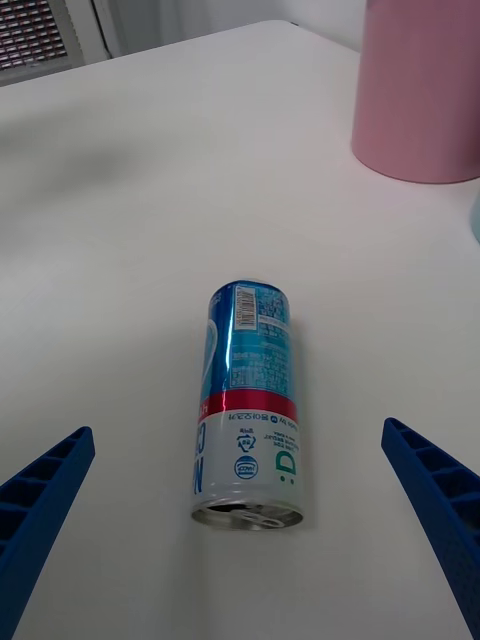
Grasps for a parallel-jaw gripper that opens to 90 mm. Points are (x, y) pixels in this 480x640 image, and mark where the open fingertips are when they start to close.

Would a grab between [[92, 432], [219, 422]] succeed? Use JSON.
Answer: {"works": false, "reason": "finger_hits_object"}

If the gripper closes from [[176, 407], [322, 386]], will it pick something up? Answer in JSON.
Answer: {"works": true}

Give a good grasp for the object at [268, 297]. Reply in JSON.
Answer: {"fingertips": [[187, 400], [313, 396]]}

